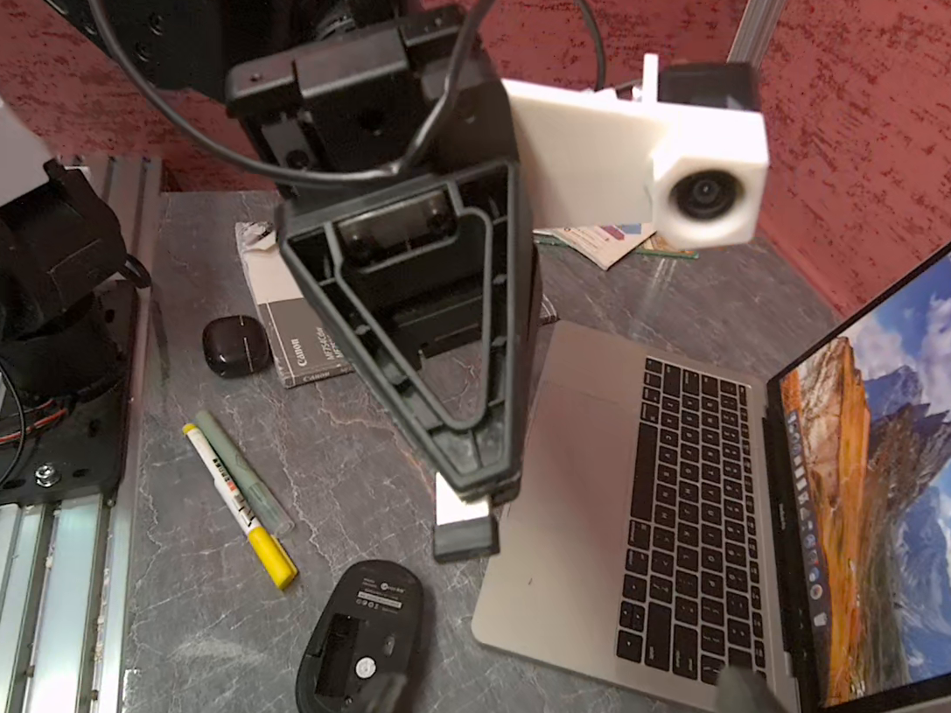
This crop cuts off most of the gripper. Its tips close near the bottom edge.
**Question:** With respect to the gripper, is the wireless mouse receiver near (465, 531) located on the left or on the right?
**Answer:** left

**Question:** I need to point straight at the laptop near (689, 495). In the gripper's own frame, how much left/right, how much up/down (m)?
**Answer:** 0.105 m right, 0.206 m down

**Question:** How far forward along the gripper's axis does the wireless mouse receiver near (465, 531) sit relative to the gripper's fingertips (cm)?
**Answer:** about 3.8 cm

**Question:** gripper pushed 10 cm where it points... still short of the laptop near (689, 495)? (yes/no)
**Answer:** yes

